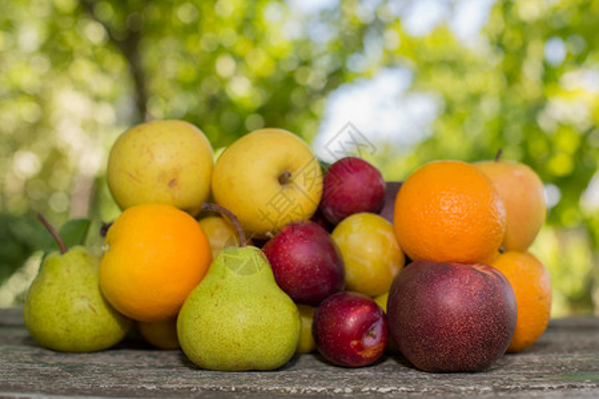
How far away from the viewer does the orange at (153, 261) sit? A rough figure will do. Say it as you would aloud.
fifty-one centimetres
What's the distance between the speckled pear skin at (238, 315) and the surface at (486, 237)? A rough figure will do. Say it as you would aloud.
sixteen centimetres
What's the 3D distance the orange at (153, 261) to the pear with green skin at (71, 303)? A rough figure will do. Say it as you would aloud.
eight centimetres
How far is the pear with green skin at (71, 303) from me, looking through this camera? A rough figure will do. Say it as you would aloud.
fifty-five centimetres
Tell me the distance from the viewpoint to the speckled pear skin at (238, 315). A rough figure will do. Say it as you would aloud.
forty-eight centimetres
